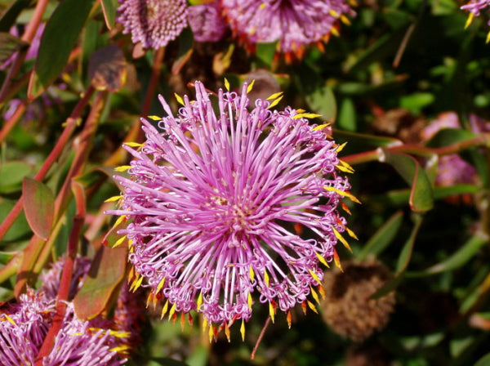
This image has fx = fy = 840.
Planning a pinch grasp on the brown dried seed cone: how wide is it? No need to be exact.
Answer:
0.02 m.
